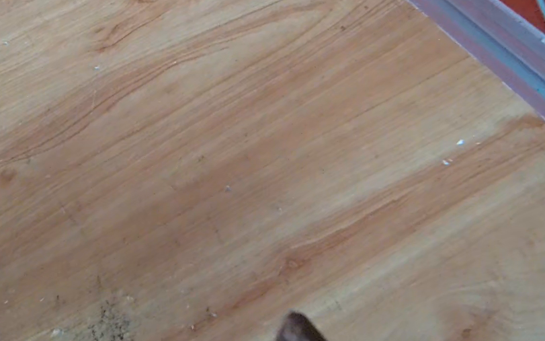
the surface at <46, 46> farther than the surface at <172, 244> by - 3.7 centimetres
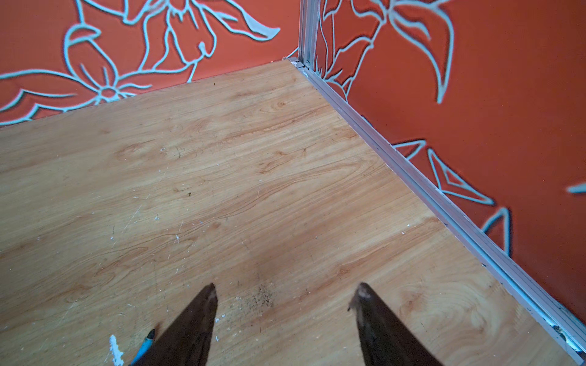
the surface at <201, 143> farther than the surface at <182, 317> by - 26.9 centimetres
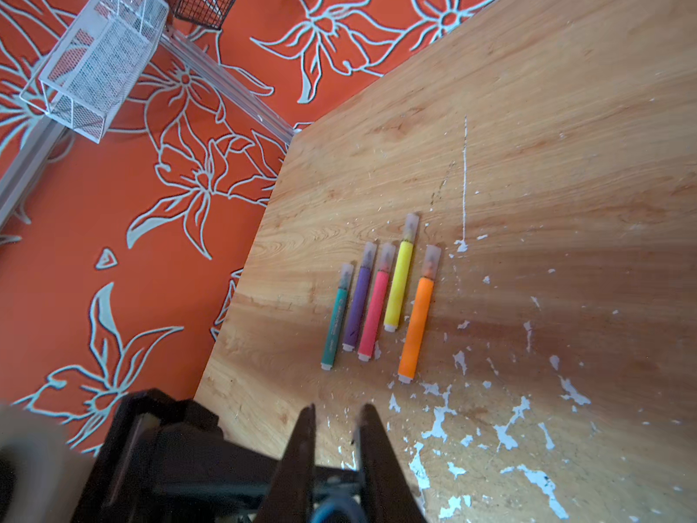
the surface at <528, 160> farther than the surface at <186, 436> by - 16.9 centimetres
